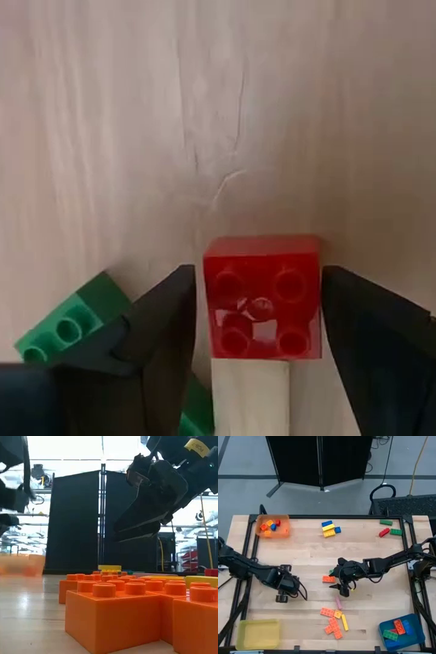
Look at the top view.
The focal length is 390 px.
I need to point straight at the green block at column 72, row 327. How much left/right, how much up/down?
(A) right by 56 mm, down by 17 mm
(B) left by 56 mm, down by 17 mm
(B)
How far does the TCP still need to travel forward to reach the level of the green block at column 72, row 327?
6 mm
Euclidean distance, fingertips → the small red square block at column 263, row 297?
6 mm
